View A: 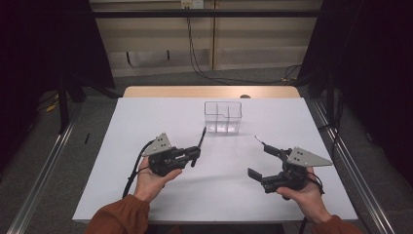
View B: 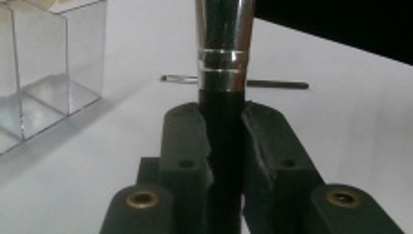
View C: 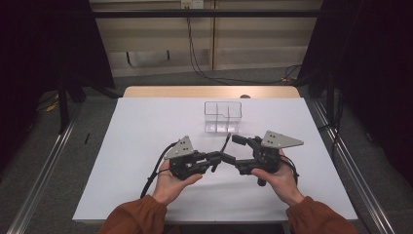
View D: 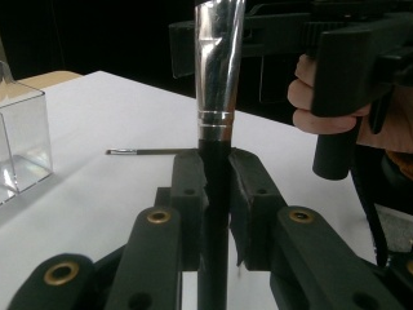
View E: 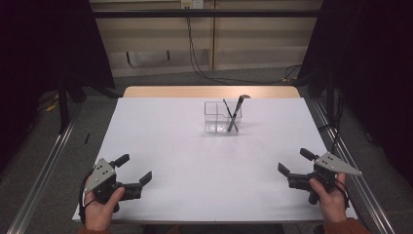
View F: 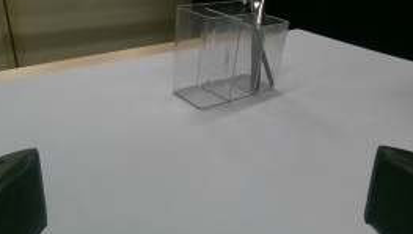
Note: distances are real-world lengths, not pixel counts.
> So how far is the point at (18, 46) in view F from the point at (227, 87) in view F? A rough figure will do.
Roughly 135 centimetres in a straight line.
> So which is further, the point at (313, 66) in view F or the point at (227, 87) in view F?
My answer is the point at (313, 66) in view F.
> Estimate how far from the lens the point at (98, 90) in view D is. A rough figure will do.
Approximately 46 centimetres.
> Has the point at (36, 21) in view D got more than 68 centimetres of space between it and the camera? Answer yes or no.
Yes.
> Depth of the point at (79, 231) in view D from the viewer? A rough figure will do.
22 centimetres from the camera.
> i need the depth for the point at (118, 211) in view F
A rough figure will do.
Roughly 23 centimetres.
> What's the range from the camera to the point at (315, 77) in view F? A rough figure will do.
50 centimetres, roughly.
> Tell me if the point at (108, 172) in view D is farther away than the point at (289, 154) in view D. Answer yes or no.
No.
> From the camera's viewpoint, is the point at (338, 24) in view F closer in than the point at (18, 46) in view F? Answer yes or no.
Yes.
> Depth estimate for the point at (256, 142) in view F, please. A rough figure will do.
About 34 centimetres.
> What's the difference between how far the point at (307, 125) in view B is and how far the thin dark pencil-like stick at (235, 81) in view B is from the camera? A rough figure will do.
The point at (307, 125) in view B sits 26 centimetres further back.
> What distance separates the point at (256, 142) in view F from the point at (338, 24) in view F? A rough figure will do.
It's about 93 centimetres.
